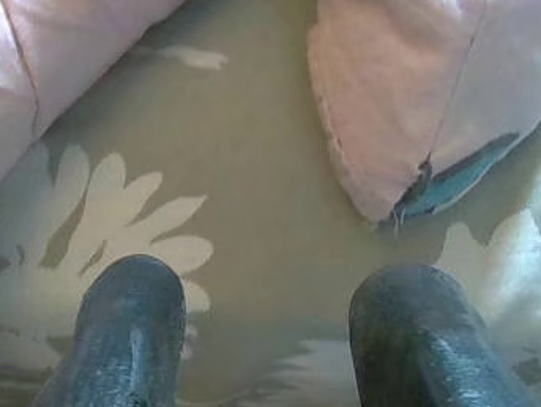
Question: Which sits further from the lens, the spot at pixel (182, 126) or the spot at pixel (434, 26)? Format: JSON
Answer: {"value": "spot at pixel (182, 126)"}

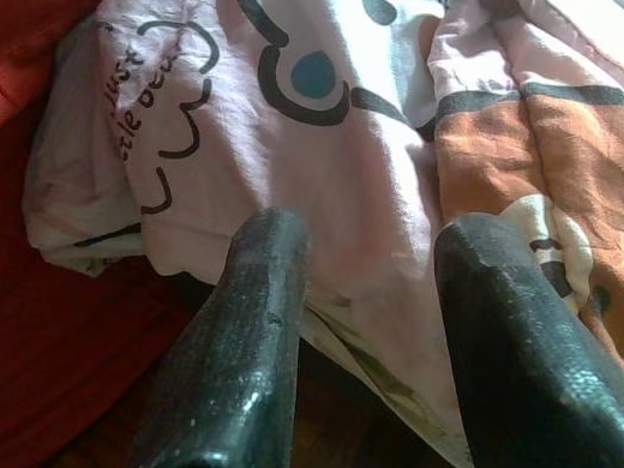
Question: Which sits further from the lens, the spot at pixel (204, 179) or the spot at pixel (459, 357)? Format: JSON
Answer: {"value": "spot at pixel (204, 179)"}

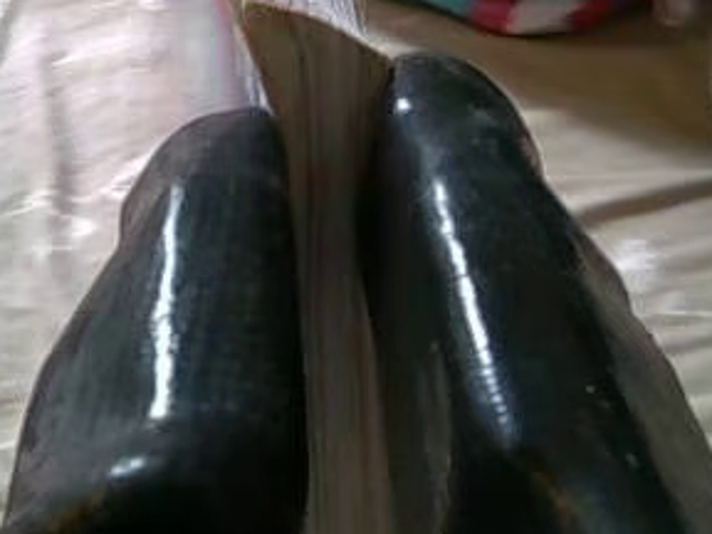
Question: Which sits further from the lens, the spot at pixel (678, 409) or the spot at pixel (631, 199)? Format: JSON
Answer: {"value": "spot at pixel (631, 199)"}

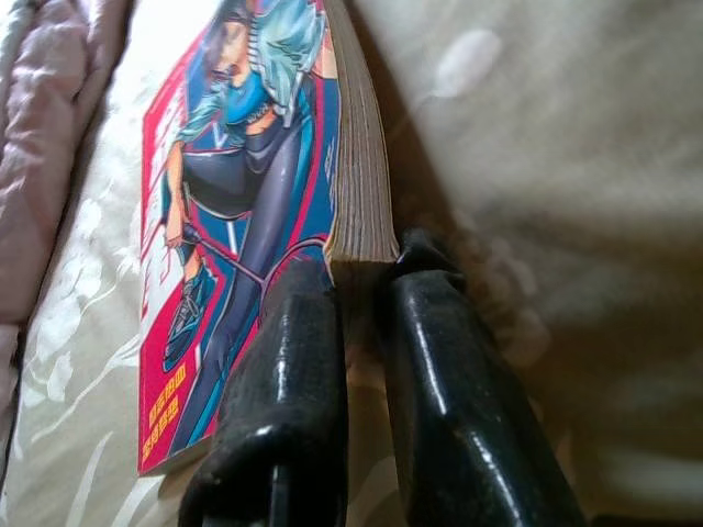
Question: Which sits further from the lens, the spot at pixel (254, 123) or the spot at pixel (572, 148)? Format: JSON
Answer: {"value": "spot at pixel (254, 123)"}

